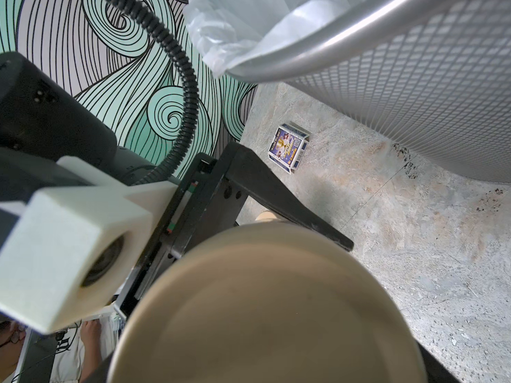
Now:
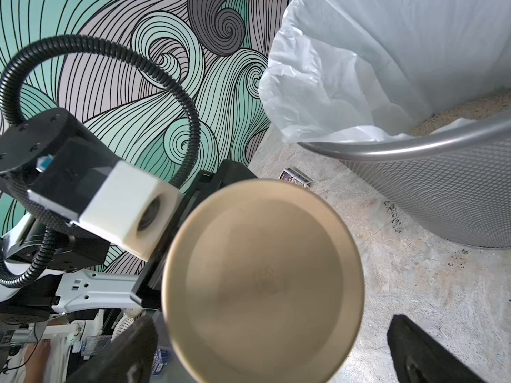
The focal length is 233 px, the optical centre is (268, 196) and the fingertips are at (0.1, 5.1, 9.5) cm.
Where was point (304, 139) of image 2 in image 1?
[230, 63]
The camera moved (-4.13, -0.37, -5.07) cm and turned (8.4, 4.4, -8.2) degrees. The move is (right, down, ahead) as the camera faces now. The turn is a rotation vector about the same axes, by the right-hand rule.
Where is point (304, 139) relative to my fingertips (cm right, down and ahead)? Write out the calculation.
Match in image 1: (230, 63)
Lens distortion: small
Without the rotation = (230, 63) rotated by (-8.4, -4.4, 8.2) degrees = (231, 99)
Shift in x = 231 - 304 = -73 px
Pixels from centre = 231 - 268 = -37 px
Depth = (focal length * move right - pixels from centre * move ahead) / shift = (233 * (-4.13) - (-37) * (-5.07)) / (-73) = (-962.29 - 187.59) / (-73) = -1149.88 / (-73) = 15.8 cm
Right of the camera: about 2.5 cm
Down from the camera: about -3.6 cm
From the fingertips = (right, down, depth) - fingertips = (2.5, -3.6, 15.8) - (0.1, 5.1, 9.5) = (2.4, -8.7, 6.3) cm
Between the fingers? no
